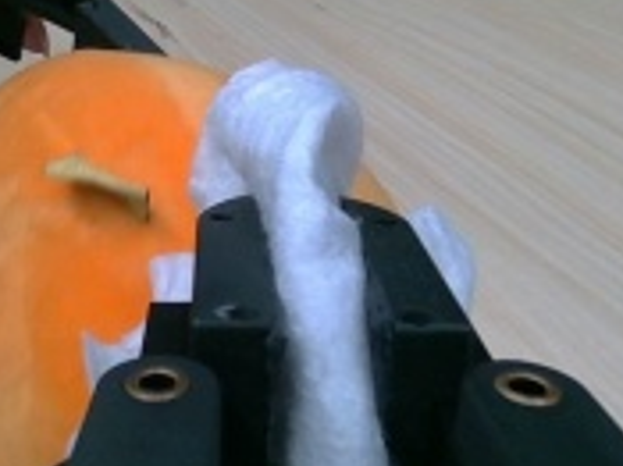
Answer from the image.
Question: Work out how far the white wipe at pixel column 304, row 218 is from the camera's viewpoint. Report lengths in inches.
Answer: 3.6

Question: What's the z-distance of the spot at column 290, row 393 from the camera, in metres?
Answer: 0.082

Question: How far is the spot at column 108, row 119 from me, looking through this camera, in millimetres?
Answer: 140

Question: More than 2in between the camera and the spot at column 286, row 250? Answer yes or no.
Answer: Yes

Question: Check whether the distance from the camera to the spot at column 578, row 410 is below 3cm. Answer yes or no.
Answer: No

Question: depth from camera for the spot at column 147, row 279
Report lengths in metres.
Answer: 0.111

